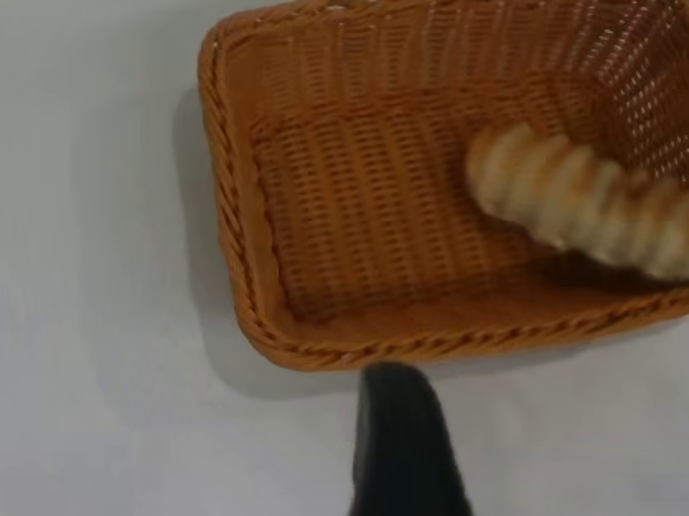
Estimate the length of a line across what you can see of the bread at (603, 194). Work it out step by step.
True size ≈ 5.3 cm
Opposite edges: (582, 251), (616, 163)
Size in pixels = √((616 - 582)² + (251 - 163)²) = 94 px
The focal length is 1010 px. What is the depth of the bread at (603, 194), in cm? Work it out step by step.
Depth = focal length × true size / size in pixels = 1010 × 5.3 / 94 = 56.9 cm
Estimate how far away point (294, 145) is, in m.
0.622
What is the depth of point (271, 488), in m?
0.562
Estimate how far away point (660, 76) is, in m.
0.608
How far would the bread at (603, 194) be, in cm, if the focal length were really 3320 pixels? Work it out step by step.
Depth = focal length × true size / size in pixels = 3320 × 5.3 / 94 = 187.2 cm
